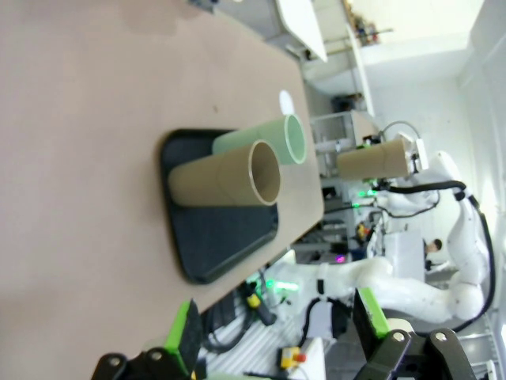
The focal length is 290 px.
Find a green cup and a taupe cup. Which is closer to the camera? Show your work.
Green cup: at (283, 132), depth ≈ 44.7 cm
Taupe cup: at (241, 176), depth ≈ 35.0 cm
Depths: 35.0 < 44.7
Closer to the camera: taupe cup
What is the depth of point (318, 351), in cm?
113.8
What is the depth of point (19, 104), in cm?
23.6
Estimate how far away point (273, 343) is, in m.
0.951
